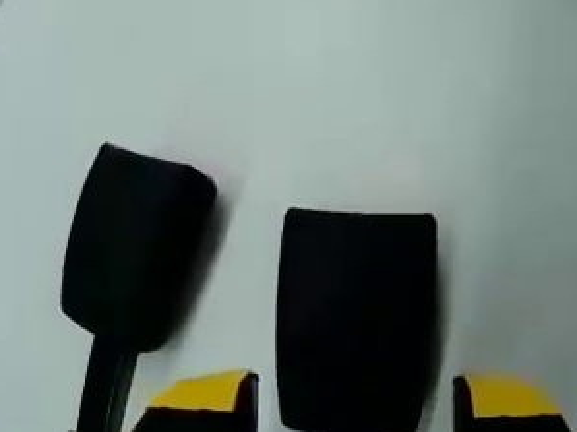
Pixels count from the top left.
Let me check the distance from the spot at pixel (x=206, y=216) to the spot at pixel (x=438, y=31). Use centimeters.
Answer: 13.9 cm
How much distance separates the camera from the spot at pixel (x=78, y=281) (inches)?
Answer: 5.9 in
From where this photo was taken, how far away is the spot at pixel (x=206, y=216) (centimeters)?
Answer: 16.7 cm
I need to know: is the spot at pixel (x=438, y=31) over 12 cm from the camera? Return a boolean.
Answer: true
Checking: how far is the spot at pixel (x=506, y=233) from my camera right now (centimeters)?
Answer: 14.5 cm
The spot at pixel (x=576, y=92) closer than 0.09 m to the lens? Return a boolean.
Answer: false
